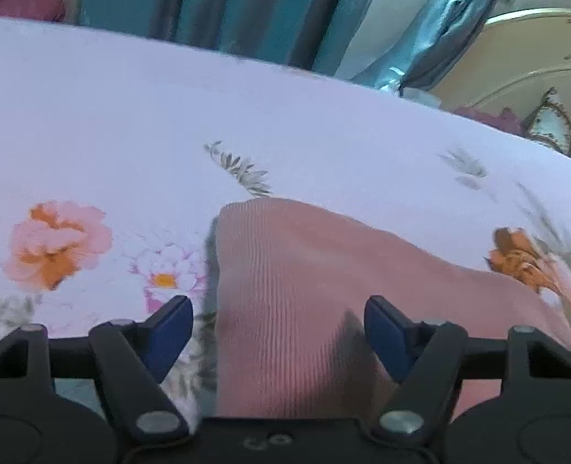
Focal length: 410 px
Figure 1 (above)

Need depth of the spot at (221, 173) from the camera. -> 0.269 metres
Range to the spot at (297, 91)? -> 0.378 metres
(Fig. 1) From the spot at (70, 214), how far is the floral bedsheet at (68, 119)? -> 0.094 metres
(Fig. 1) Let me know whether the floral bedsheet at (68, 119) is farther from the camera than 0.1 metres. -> yes
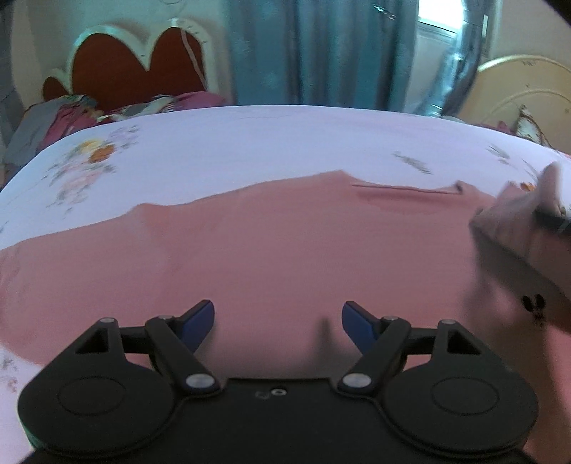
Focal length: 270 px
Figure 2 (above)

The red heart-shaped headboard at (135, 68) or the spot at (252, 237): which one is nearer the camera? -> the spot at (252, 237)
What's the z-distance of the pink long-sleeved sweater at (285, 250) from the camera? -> 0.230 metres
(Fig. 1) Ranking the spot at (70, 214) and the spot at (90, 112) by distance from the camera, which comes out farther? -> the spot at (90, 112)
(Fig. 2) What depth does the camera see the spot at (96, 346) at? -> 0.075 metres
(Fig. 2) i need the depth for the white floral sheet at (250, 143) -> 0.362 metres
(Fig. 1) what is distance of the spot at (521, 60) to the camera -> 1.154 metres
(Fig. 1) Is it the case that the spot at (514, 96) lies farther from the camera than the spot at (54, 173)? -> yes
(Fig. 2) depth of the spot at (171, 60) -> 1.025 metres
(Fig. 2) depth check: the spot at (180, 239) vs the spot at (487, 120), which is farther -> the spot at (487, 120)
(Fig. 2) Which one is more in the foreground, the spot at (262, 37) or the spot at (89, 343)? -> the spot at (89, 343)
